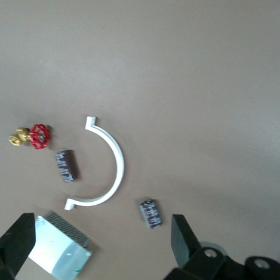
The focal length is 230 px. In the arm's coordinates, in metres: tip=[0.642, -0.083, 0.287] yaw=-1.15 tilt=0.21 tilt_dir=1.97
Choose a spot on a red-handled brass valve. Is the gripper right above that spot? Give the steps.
Red-handled brass valve: pixel (34, 137)
Where the gripper would land: (144, 158)
Gap right in the picture ≈ -0.205 m
Gap up in the picture ≈ 0.044 m
Picture right, in the arm's axes = (cos(yaw), sin(yaw)) = (cos(-1.15), sin(-1.15)) = (0.408, -0.913)
Picture up, in the arm's axes = (-sin(yaw), cos(yaw)) = (0.913, 0.408)
Move = gap right × picture right + gap up × picture up = -0.205 × (0.408, -0.913) + 0.044 × (0.913, 0.408) = (-0.043, 0.205) m
Goal = tip + move = (0.642, -0.083) + (-0.043, 0.205) = (0.599, 0.122) m
Length of the move = √((-0.043)² + 0.205²) = 0.209 m
Lined up (within 0.02 m)? 0.209 ≥ 0.02, so no
